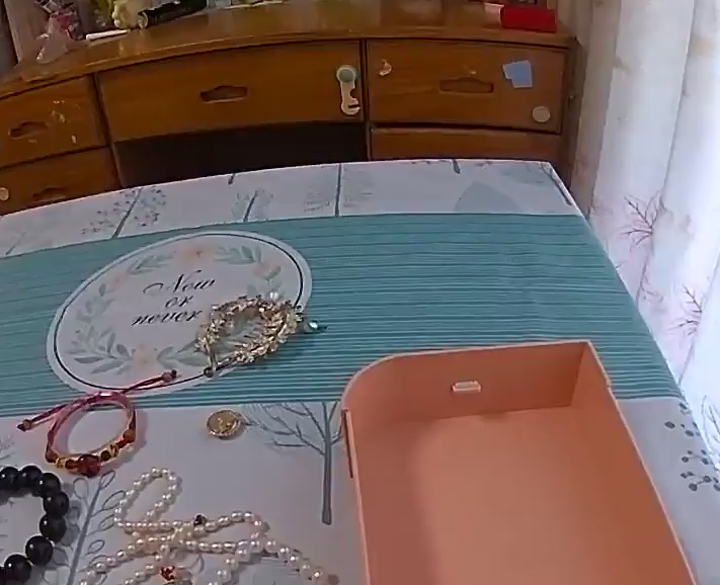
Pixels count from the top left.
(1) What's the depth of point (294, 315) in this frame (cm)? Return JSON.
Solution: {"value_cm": 40.8}
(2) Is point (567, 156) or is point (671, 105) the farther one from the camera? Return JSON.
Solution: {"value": "point (567, 156)"}
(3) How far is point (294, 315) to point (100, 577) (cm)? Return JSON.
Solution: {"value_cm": 20.7}
